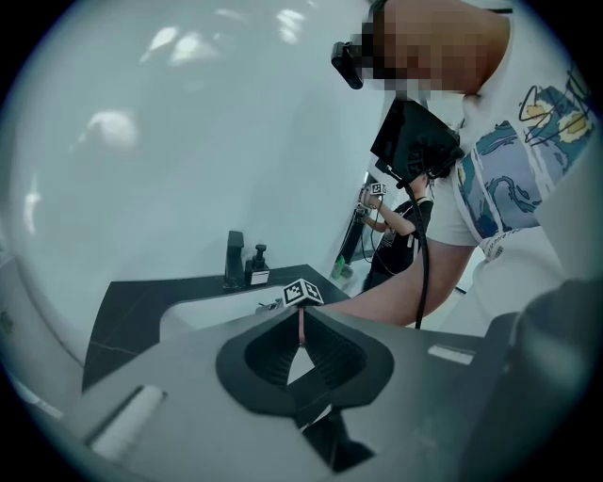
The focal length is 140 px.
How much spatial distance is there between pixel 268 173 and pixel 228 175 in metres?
0.13

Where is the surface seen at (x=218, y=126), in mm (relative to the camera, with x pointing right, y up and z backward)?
(-228, 310, -295)

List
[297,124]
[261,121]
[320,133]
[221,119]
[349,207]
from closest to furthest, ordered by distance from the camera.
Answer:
[221,119], [261,121], [297,124], [320,133], [349,207]

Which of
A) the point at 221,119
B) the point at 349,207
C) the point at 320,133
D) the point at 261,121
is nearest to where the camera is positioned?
the point at 221,119

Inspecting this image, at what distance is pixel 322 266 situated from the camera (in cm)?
85.3

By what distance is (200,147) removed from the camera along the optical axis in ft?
0.96

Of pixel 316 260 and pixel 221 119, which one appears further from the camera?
pixel 316 260

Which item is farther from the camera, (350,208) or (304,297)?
(350,208)

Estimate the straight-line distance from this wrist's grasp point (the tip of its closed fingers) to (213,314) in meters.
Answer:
0.41

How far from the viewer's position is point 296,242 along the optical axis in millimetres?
643

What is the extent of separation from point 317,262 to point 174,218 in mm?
677

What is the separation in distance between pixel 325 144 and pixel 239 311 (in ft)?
2.32

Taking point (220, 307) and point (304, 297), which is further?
point (220, 307)

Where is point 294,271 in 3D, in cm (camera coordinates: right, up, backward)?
(-3.3, -14.7, -64.4)

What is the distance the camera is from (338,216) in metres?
0.76

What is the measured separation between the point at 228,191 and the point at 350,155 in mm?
598

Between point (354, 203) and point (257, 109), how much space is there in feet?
2.23

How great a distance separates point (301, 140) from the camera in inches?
18.08

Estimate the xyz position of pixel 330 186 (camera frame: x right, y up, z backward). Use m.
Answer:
(0.134, 0.248, -0.635)

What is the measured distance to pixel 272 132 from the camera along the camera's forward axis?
15.38 inches

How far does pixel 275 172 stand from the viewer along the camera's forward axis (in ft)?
1.50

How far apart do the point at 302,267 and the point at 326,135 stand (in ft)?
2.00

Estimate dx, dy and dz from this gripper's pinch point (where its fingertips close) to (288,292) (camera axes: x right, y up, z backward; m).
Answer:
(-0.041, -0.085, -0.250)

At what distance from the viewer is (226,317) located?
38.7 centimetres

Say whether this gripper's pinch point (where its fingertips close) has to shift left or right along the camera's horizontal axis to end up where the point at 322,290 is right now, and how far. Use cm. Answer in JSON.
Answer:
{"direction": "right", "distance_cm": 7.9}

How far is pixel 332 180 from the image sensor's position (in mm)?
626

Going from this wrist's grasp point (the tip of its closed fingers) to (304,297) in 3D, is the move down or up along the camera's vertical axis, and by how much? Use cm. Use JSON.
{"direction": "down", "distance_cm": 8.4}
